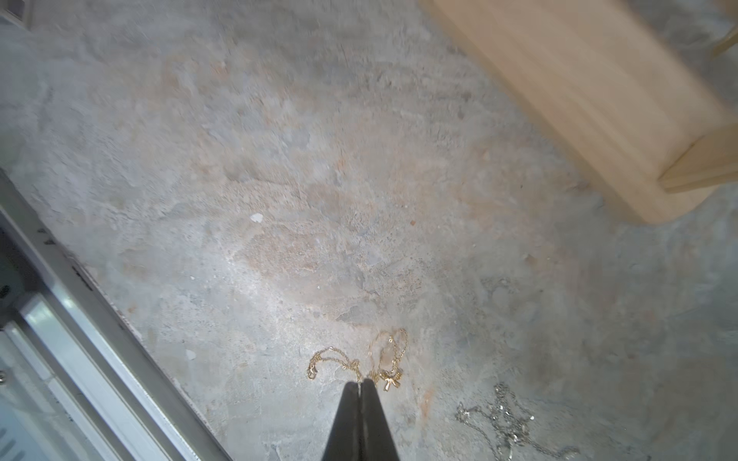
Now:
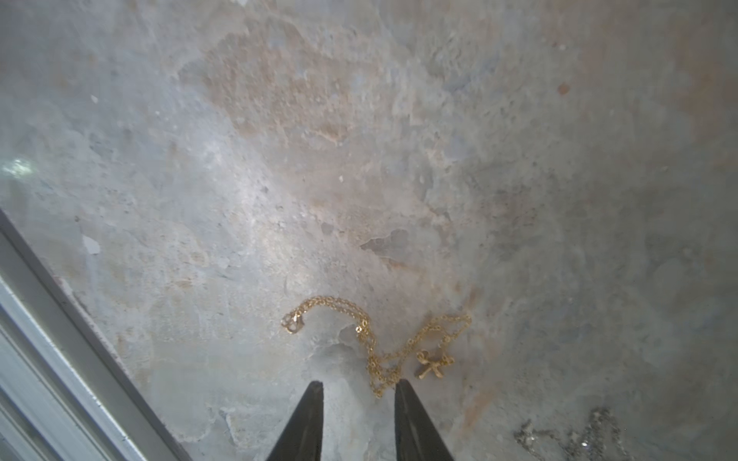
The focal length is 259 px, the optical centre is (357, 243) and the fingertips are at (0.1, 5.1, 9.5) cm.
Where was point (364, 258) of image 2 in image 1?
[339, 326]
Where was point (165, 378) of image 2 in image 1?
[236, 430]
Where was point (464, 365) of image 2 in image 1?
[410, 376]
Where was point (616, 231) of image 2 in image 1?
[463, 280]
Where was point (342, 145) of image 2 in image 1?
[316, 271]
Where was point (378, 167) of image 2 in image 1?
[336, 277]
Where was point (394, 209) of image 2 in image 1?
[349, 296]
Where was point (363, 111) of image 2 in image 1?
[323, 253]
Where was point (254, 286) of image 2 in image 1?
[282, 356]
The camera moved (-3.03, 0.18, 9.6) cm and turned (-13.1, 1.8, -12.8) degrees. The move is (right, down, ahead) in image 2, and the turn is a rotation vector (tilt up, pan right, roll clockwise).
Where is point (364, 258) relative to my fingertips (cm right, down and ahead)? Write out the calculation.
Match in image 1: (339, 326)
Lens distortion: small
Without the rotation = (339, 326) rotated by (13.1, -1.8, 12.8) degrees = (321, 258)
Shift in x = 321 - 364 = -43 px
Pixels from centre = 321 - 357 = -36 px
Depth = (focal length * move right - pixels from centre * move ahead) / shift = (259 * (-3.03) - (-36) * 9.6) / (-43) = (-784.77 - (-345.6)) / (-43) = -439.17 / (-43) = 10.2 cm
Right of the camera = (x - centre x) * depth / focal length = (364 - 357) * 10.2 / 259 = 0.3 cm
Down from the camera = (y - centre y) * depth / focal length = (258 - 243) * 10.2 / 259 = 0.6 cm
Offset = (right, down, depth) - fingertips = (0.3, 0.6, 10.2) - (0.1, 5.1, 9.5) = (0.2, -4.5, 0.7) cm
Between the fingers? no
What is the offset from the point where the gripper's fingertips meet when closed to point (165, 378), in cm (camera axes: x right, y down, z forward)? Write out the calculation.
Match in image 1: (236, 430)
Lens distortion: small, but non-square pixels can throw off triangulation
Depth by eye: about 12.3 cm
Right of the camera: about -9.1 cm
Down from the camera: about 6.0 cm
Offset = (right, down, depth) - fingertips = (-9.1, 6.0, 12.3) - (0.1, 5.1, 9.5) = (-9.2, 0.9, 2.8) cm
Between the fingers? no
